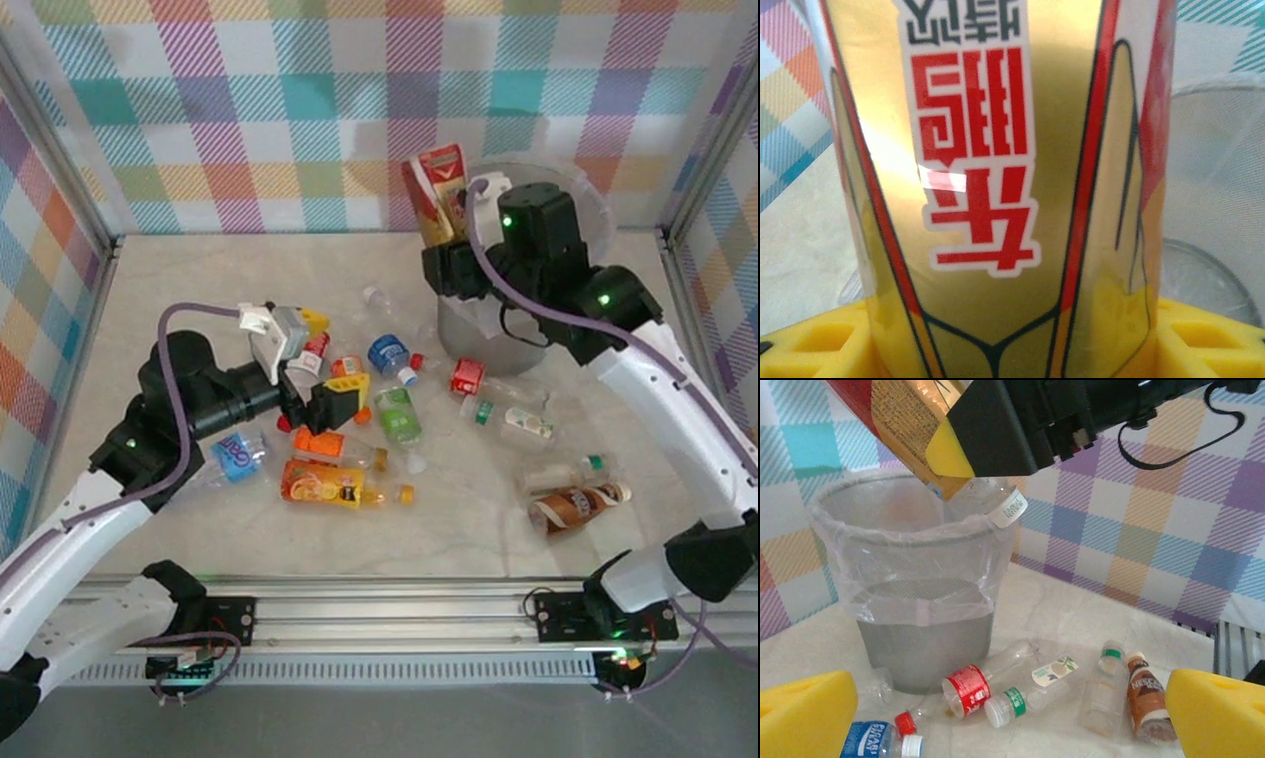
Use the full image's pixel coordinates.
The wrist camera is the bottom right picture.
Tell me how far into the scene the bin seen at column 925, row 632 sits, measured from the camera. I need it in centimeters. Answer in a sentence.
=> The range from the camera to the bin seen at column 925, row 632 is 40.1 cm.
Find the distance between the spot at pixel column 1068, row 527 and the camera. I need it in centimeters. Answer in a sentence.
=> Relative to the camera, the spot at pixel column 1068, row 527 sits at a depth of 80.5 cm.
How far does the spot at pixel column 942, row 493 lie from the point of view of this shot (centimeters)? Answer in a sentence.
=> In this image, the depth of the spot at pixel column 942, row 493 is roughly 21.0 cm.
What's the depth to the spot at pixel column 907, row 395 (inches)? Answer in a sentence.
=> From the viewpoint of this photo, the spot at pixel column 907, row 395 is 7.1 in away.
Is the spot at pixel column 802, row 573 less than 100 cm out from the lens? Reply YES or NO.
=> YES
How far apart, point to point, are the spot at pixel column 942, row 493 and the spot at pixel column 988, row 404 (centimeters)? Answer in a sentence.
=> Taking depth into account, the spot at pixel column 942, row 493 and the spot at pixel column 988, row 404 are 7.1 cm apart.
